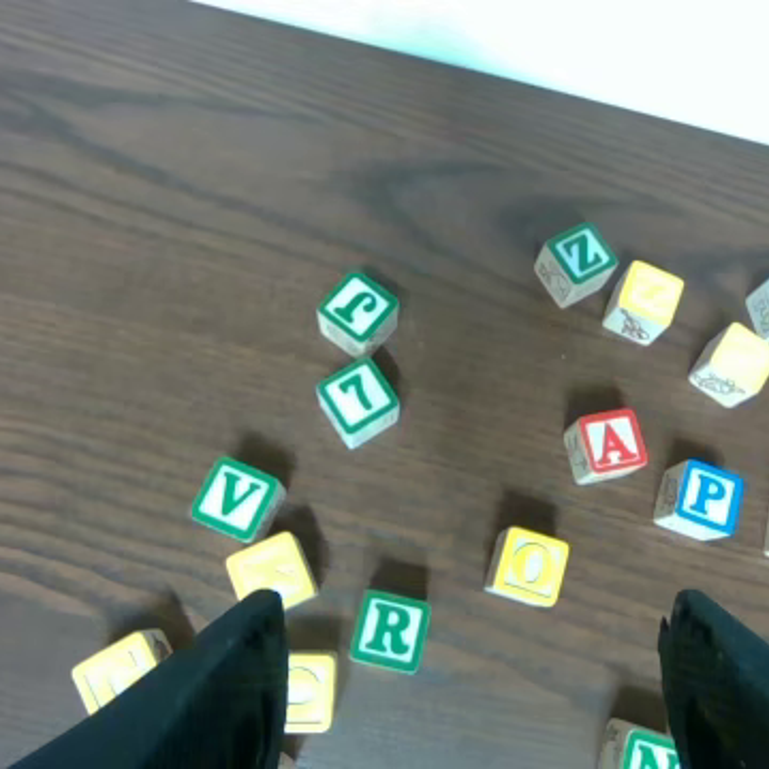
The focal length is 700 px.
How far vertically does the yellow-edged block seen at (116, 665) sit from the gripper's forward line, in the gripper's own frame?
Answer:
down 6.1 in
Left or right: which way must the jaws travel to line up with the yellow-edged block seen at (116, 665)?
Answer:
left
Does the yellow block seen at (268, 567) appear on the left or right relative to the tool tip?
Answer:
left
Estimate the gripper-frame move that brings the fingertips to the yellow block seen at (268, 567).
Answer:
left 3.4 in, down 5.2 in, forward 6.5 in
